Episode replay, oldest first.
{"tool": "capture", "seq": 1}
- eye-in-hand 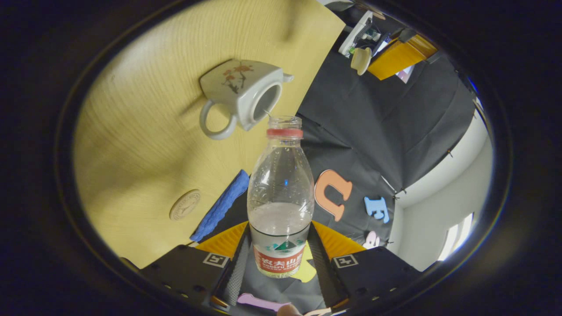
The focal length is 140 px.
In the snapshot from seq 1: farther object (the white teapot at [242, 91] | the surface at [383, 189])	the surface at [383, 189]
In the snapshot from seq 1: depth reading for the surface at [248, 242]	106 mm
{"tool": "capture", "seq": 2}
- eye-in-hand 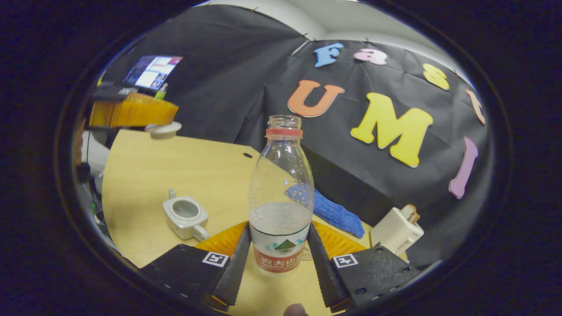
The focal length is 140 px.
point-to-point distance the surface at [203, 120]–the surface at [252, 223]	1045 mm
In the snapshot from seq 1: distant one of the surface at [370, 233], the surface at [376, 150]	the surface at [376, 150]
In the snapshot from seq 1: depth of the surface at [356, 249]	74 mm
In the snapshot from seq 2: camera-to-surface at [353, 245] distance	81 mm
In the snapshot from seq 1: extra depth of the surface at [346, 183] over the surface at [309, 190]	818 mm
